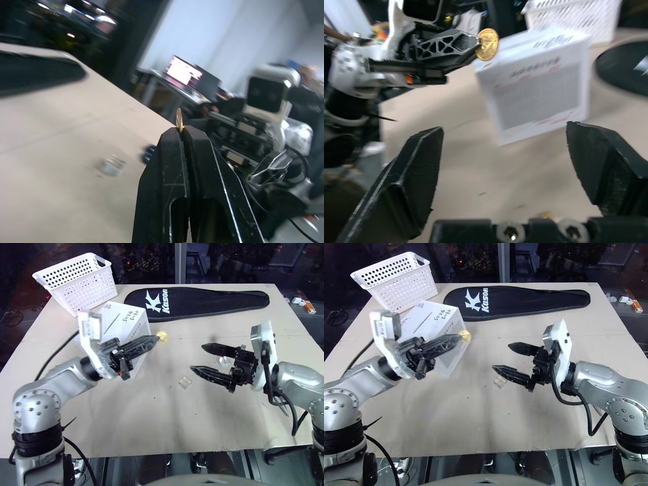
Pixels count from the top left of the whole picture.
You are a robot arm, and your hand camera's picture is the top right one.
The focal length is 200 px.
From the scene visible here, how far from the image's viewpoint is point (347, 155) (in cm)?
34.1

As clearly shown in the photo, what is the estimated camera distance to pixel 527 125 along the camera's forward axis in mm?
345

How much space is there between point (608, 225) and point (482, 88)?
0.899 feet

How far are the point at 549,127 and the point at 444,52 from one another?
0.238 m

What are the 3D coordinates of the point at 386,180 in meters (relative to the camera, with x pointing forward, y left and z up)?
(0.061, 0.030, -0.018)

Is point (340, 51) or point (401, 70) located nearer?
point (401, 70)

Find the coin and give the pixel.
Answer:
[488, 44]

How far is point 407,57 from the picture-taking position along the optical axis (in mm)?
209

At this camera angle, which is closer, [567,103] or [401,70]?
[401,70]

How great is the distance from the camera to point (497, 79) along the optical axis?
0.304 m

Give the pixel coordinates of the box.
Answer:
[536, 85]

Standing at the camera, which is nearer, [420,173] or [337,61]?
[420,173]

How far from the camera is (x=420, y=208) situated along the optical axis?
7.1cm

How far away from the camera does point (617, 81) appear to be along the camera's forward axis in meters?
0.379

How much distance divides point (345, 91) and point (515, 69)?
241 millimetres

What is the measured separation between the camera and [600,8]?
50.4cm

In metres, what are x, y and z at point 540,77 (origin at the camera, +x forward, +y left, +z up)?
(0.306, -0.086, 0.068)

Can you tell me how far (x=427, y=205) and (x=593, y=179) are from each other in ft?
0.213

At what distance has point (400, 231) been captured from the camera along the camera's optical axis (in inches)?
2.57
